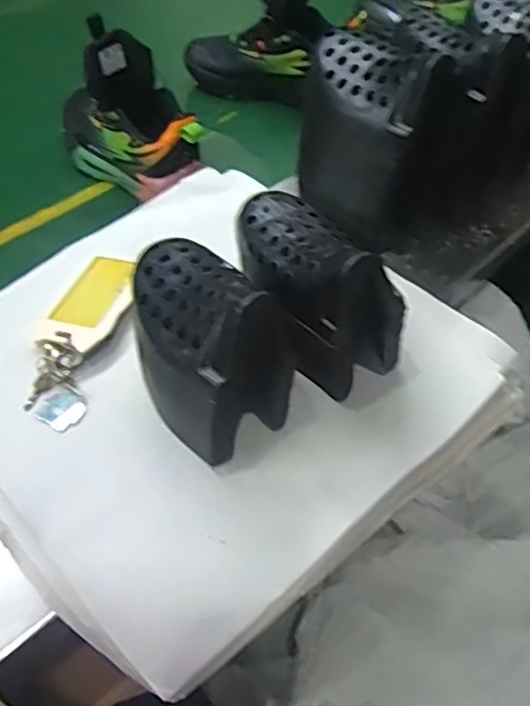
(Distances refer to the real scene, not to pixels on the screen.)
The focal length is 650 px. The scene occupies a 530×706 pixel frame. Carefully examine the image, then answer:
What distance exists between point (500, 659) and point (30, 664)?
458 millimetres

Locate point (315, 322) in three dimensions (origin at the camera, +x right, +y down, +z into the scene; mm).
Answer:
(35, -21, 447)

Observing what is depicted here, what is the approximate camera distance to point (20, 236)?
2.366 feet

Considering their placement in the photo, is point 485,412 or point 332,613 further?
point 332,613

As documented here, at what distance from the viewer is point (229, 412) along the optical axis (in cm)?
44.3

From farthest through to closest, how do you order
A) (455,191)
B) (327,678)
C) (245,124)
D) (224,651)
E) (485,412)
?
1. (245,124)
2. (455,191)
3. (327,678)
4. (485,412)
5. (224,651)

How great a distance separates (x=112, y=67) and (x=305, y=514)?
51.7cm

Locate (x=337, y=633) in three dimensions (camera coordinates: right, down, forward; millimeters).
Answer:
(69, 268, 610)

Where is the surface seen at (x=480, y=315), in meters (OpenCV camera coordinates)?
(0.260, -0.045, 0.777)

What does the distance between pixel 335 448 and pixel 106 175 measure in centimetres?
47.4

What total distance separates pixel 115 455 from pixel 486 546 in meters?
0.454

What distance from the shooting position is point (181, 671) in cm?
42.7

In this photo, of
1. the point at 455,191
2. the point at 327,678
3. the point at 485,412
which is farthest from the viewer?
the point at 455,191

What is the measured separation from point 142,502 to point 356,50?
439 mm

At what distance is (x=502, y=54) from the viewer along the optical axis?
0.559m

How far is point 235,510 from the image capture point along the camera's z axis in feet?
1.528

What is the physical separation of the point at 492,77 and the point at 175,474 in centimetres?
43.5

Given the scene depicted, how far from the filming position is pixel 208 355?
42.2 centimetres

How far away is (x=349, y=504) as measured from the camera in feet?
1.528

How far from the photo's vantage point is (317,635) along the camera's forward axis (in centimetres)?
61.6

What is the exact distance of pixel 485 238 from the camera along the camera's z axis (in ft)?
2.242

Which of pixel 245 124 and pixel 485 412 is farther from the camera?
pixel 245 124

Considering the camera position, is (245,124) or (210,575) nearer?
(210,575)
